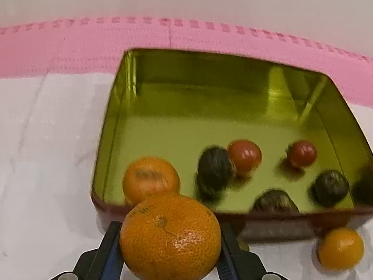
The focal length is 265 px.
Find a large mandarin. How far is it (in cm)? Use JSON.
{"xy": [169, 240], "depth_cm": 9.2}
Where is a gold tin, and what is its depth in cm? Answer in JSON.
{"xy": [357, 130], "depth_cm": 21.1}
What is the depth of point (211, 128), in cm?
25.9
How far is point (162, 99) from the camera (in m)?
0.278
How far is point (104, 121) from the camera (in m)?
0.188
